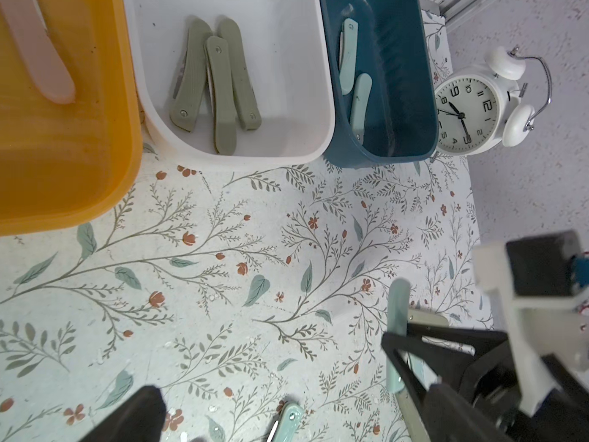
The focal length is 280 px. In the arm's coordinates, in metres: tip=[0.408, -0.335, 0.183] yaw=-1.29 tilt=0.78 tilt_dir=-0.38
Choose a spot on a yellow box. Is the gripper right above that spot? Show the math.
Yellow box: pixel (47, 186)
Spot straight below the gripper: (192, 324)
Gap right in the picture ≈ -0.103 m
Gap up in the picture ≈ 0.100 m
Picture right, in the arm's axes = (cos(yaw), sin(yaw)) = (cos(-1.29), sin(-1.29)) = (0.277, -0.961)
Picture up, in the arm's axes = (-sin(yaw), cos(yaw)) = (0.961, 0.277)
Move = gap right × picture right + gap up × picture up = -0.103 × (0.277, -0.961) + 0.100 × (0.961, 0.277) = (0.068, 0.127) m
Goal = tip + move = (0.408, -0.335) + (0.068, 0.127) = (0.476, -0.208) m
Length of the move = √(0.068² + 0.127²) = 0.144 m
Lined up (within 0.02 m)? 0.144 ≥ 0.02, so no
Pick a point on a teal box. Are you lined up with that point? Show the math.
Teal box: pixel (421, 76)
Spot straight below the gripper: (192, 324)
Gap right in the picture ≈ 0.272 m
Gap up in the picture ≈ 0.290 m
Picture right, in the arm's axes = (cos(yaw), sin(yaw)) = (cos(-1.29), sin(-1.29)) = (0.277, -0.961)
Picture up, in the arm's axes = (-sin(yaw), cos(yaw)) = (0.961, 0.277)
Move = gap right × picture right + gap up × picture up = 0.272 × (0.277, -0.961) + 0.290 × (0.961, 0.277) = (0.354, -0.181) m
Goal = tip + move = (0.408, -0.335) + (0.354, -0.181) = (0.762, -0.516) m
Length of the move = √(0.354² + (-0.181)²) = 0.398 m
Lined up (within 0.02 m)? 0.398 ≥ 0.02, so no
